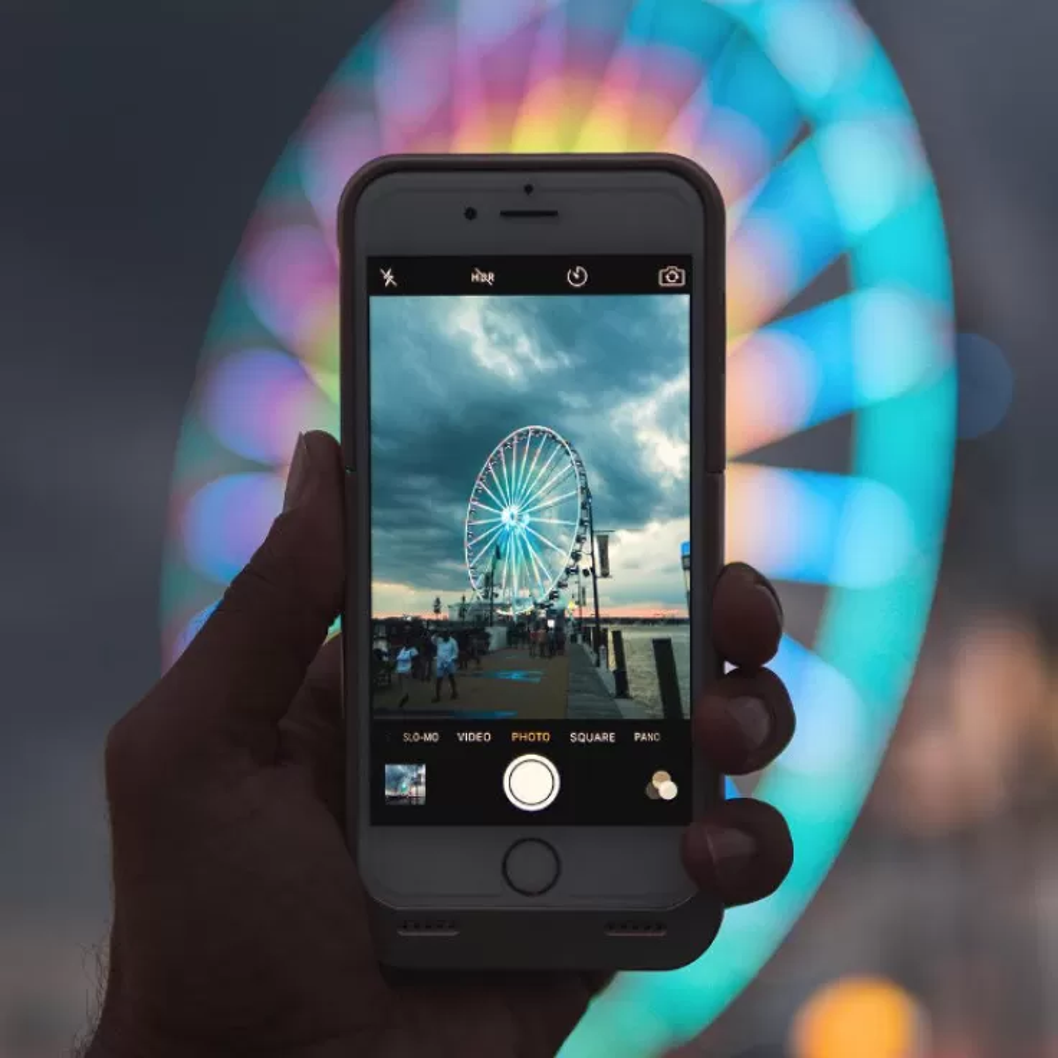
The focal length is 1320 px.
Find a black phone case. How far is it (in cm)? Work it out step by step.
Position in the image: (706, 528)
Endpoints: (528, 965), (562, 154)
Size in the image = √((562 − 528)² + (965 − 154)²) = 812 px
Physical size ≈ 14.3 cm
Distance from the camera = focal length × physical size ÷ size in the image = 1320 × 14.3 ÷ 812 = 23.2 cm
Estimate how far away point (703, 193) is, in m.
0.246
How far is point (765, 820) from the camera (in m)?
0.236
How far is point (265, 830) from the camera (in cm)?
23.4
